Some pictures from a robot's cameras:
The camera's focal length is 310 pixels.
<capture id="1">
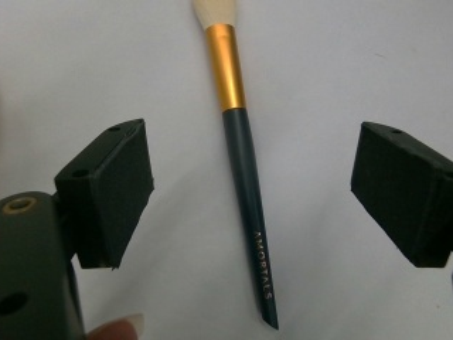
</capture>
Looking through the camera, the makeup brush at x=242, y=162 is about 14.9 cm away.
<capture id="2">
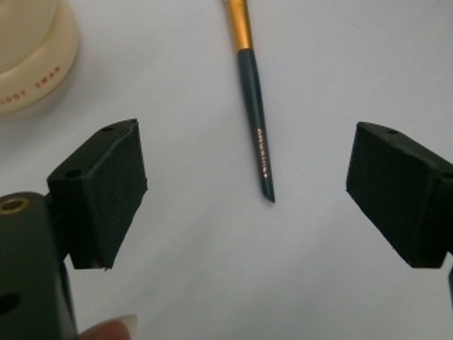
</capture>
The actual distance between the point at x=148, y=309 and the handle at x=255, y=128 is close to 12.3 cm.
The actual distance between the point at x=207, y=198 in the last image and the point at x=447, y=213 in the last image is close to 12.8 cm.
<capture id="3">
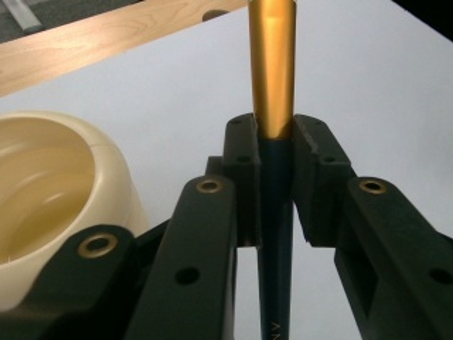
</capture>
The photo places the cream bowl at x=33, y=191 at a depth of 21.0 cm.
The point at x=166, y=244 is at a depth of 6.2 cm.
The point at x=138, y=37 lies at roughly 39.0 cm from the camera.
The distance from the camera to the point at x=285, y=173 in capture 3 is 10.6 cm.
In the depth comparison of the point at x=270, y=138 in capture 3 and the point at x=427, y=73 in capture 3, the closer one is the point at x=270, y=138 in capture 3.
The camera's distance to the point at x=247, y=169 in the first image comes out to 14.8 cm.
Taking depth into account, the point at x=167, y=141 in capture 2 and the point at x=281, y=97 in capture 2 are 8.3 cm apart.
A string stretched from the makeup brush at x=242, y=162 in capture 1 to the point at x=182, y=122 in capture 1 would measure 3.7 cm.
